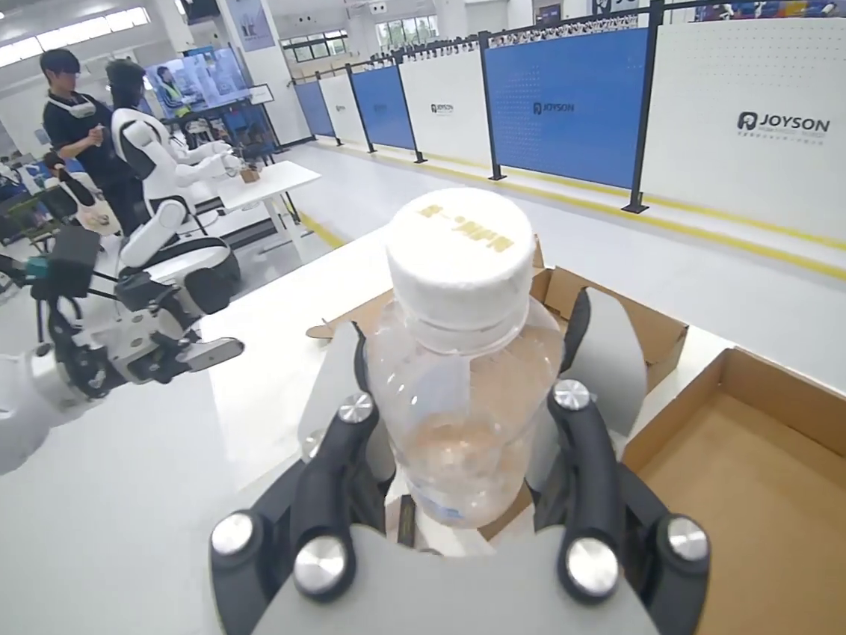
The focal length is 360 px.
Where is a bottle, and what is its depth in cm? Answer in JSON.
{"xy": [462, 354], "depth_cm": 9.2}
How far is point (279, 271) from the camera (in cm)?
271.1
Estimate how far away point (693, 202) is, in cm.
220.3
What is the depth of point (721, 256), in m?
1.90
